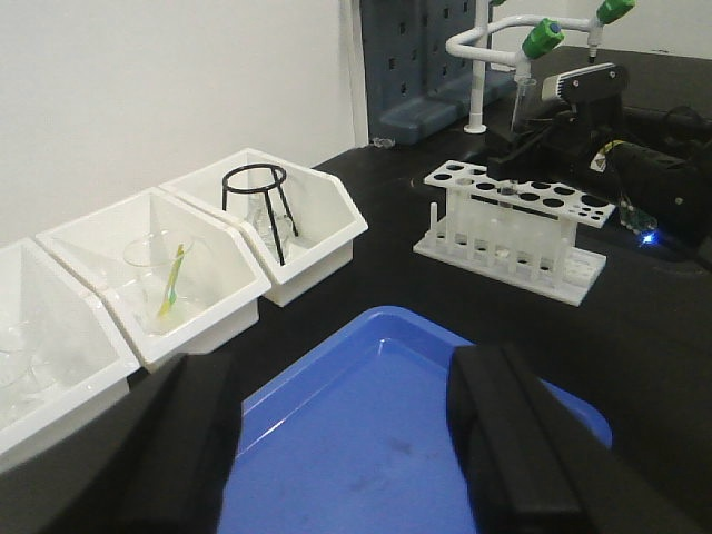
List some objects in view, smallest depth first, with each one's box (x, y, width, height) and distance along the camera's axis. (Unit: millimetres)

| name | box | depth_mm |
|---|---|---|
| blue plastic tray | [218, 307, 394, 227] | 505 |
| white plastic bin | [0, 239, 139, 233] | 585 |
| clear glass beaker | [123, 229, 77, 105] | 634 |
| white plastic bin | [37, 188, 233, 182] | 650 |
| white test tube rack | [414, 160, 201, 146] | 655 |
| clear glass beaker | [246, 194, 48, 66] | 674 |
| white plastic bin | [160, 149, 207, 157] | 740 |
| blue-gray pegboard | [360, 0, 154, 145] | 1120 |

